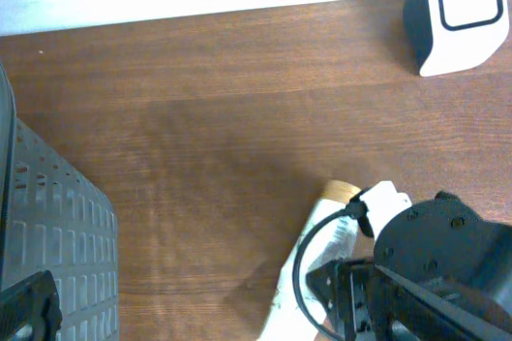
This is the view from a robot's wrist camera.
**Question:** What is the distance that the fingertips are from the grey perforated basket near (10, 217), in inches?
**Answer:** about 4.4 inches

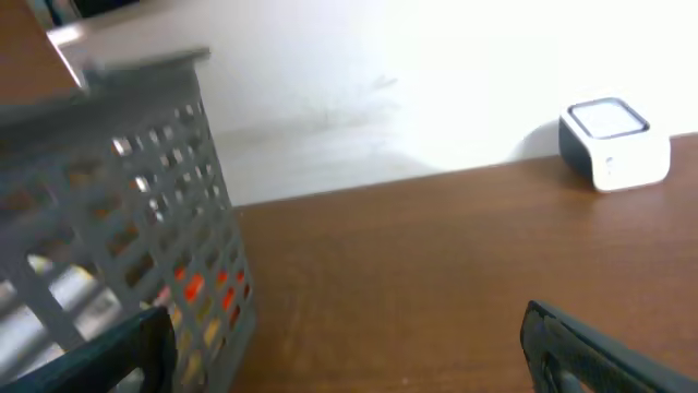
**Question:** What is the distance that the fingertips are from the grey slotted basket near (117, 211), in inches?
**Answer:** about 7.1 inches

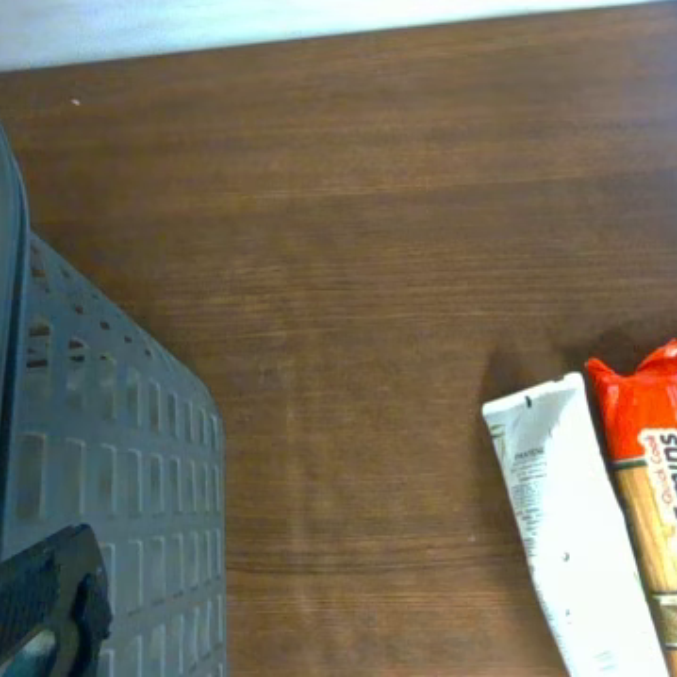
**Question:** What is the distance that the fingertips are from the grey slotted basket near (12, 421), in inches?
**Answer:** about 4.4 inches

